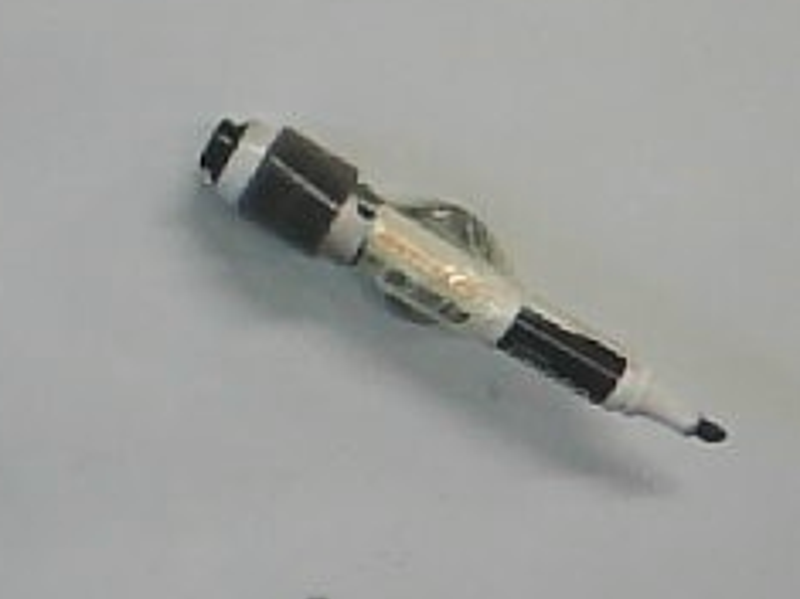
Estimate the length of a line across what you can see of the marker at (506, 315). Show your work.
Actual span ≈ 13.7 cm
Edge pixels: (213, 139), (718, 442)
Apparent span = √((718 − 213)² + (442 − 139)²) = 589 px
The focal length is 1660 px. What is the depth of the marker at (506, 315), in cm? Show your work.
Depth = focal length × actual span / apparent span = 1660 × 13.7 / 589 = 38.6 cm
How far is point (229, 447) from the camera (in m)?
0.416
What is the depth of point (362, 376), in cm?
41.2
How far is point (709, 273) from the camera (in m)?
0.406
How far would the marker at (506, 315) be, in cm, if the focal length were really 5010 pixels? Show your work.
Depth = focal length × actual span / apparent span = 5010 × 13.7 / 589 = 116.5 cm
